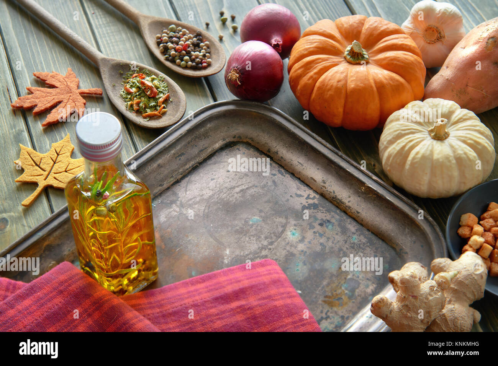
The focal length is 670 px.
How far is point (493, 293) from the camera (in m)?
0.56
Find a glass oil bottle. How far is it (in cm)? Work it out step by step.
Location: (110, 210)
Edges: (92, 113), (126, 292)
Span in pixels = sqrt((126 - 92)**2 + (292 - 113)**2) = 182 px
True span ~ 14.4 cm
Distance from the camera = focal length * true span / span in pixels = 670 * 14.4 / 182 = 53.0 cm
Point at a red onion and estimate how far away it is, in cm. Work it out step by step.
Location: (254, 71)
Edges: (248, 41), (260, 101)
Span in pixels = sqrt((260 - 248)**2 + (101 - 41)**2) = 61 px
True span ~ 6.0 cm
Distance from the camera = focal length * true span / span in pixels = 670 * 6.0 / 61 = 65.9 cm
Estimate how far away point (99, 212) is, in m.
0.52
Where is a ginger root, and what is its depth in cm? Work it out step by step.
Location: (433, 296)
Edges: (374, 314), (485, 279)
Span in pixels = sqrt((485 - 374)**2 + (314 - 279)**2) = 116 px
True span ~ 9.3 cm
Distance from the camera = focal length * true span / span in pixels = 670 * 9.3 / 116 = 53.7 cm
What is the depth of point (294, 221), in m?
0.61
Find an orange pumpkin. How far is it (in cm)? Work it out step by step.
Location: (355, 71)
Edges: (288, 71), (425, 71)
Span in pixels = 425 - 288 = 137 px
True span ~ 13.0 cm
Distance from the camera = focal length * true span / span in pixels = 670 * 13.0 / 137 = 63.6 cm
